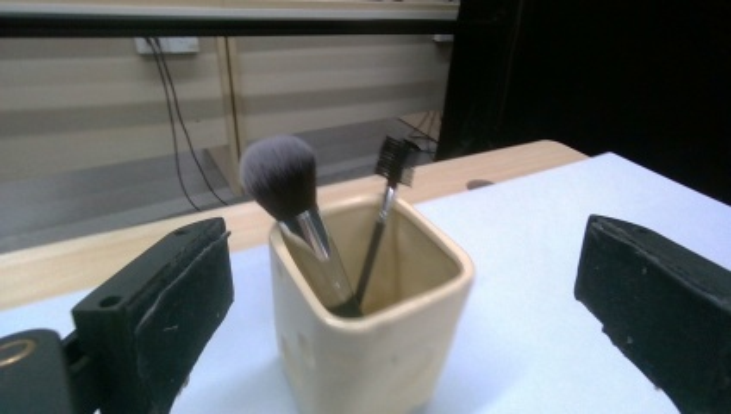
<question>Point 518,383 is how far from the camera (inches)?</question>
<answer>9.7 in</answer>
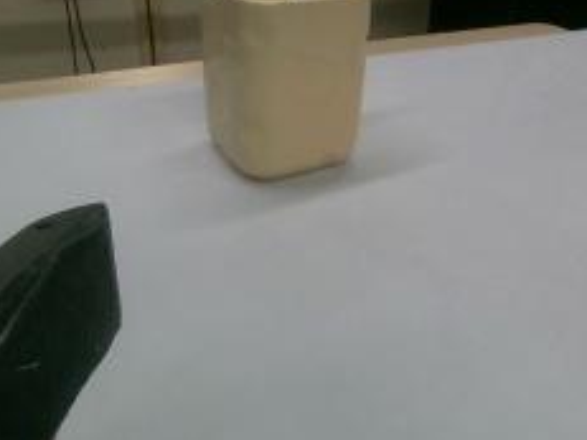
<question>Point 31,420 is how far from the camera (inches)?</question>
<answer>2.8 in</answer>
